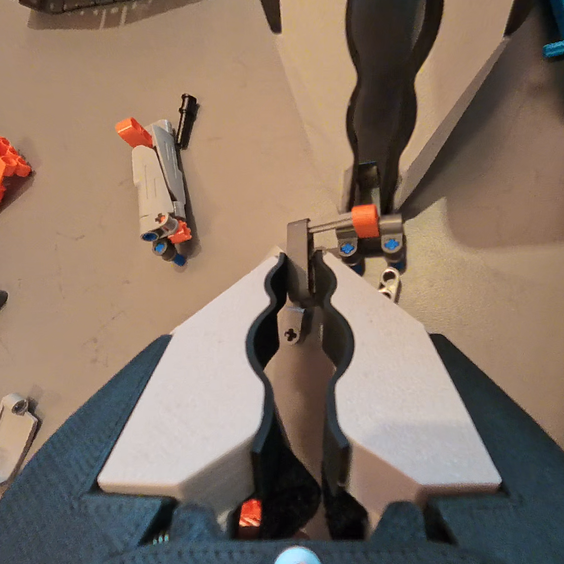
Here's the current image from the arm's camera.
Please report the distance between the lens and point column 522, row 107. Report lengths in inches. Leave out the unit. 5.9
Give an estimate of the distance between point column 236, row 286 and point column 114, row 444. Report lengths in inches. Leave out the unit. 2.1
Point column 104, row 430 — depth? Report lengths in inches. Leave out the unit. 2.9
